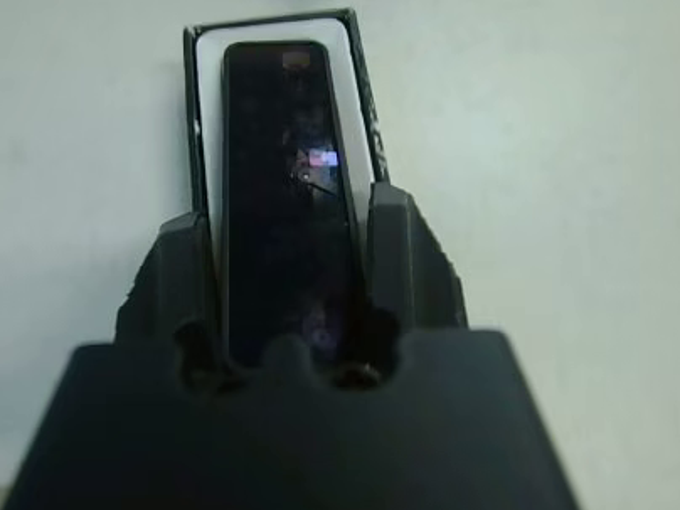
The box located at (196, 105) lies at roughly 12.4 cm from the camera.
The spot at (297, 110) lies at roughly 12.0 cm from the camera.
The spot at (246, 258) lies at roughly 10.6 cm from the camera.
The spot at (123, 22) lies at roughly 15.7 cm from the camera.
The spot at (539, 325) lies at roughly 14.2 cm from the camera.
